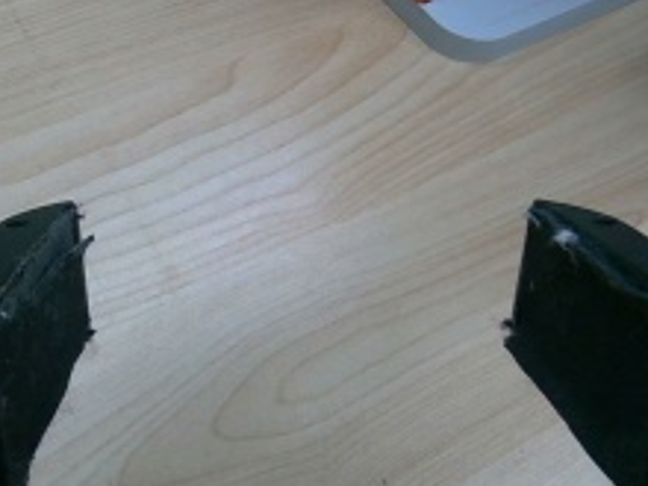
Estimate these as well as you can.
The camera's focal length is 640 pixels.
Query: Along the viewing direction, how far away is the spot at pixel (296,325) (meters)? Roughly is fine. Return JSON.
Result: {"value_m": 0.20}
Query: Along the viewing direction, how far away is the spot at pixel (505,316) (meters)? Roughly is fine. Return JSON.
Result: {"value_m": 0.22}
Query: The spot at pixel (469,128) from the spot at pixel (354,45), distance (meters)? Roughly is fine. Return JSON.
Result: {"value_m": 0.06}
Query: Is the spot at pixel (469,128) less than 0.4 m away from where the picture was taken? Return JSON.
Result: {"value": true}
